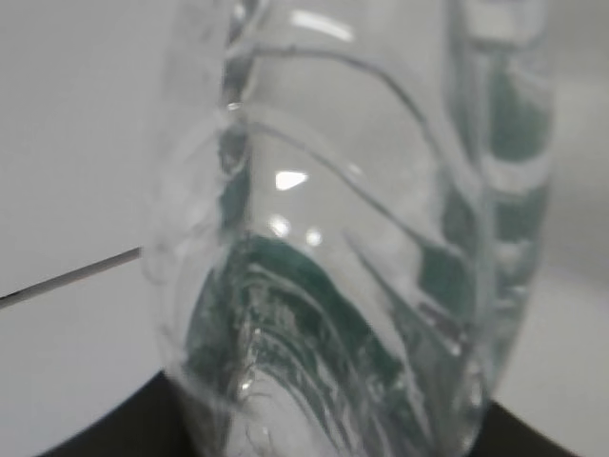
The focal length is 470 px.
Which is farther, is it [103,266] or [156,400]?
[103,266]

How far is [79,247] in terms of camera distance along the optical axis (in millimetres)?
333

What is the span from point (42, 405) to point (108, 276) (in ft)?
0.33

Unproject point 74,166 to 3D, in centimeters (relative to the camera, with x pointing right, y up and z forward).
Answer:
(-15.9, 3.2, 32.6)

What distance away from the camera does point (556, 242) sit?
23.9cm

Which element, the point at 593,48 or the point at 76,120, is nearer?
the point at 593,48

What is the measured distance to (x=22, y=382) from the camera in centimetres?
32.7

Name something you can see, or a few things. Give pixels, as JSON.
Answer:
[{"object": "clear ribbed bottle", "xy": [343, 248]}]

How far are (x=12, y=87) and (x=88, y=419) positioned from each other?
0.24 metres

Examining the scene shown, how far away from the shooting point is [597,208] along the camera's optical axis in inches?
8.48

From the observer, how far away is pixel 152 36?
34.3cm

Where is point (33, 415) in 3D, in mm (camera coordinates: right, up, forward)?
(-191, -143, 333)

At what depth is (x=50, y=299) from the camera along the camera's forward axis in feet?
1.08

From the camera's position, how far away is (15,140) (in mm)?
307

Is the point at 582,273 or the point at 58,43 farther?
the point at 58,43

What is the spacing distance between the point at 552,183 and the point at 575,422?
0.14m

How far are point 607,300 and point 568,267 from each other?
0.073ft

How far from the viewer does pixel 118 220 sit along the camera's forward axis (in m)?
0.34
